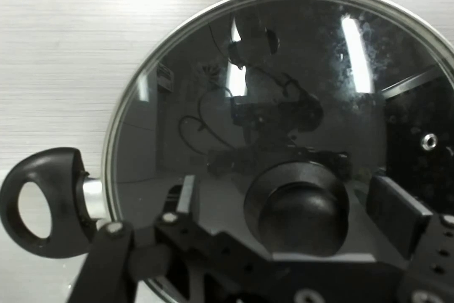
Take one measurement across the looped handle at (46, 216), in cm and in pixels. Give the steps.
True size ≈ 7.9 cm
Edges: (36, 153), (53, 257)
Size in the image = √((53 - 36)² + (257 - 153)²) = 105 px
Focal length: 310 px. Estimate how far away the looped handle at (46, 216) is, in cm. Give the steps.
Distance = focal length × true size / size in the image = 310 × 7.9 / 105 = 23.3 cm
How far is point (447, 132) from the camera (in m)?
0.170
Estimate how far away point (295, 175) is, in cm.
16.5
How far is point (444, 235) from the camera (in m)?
0.104
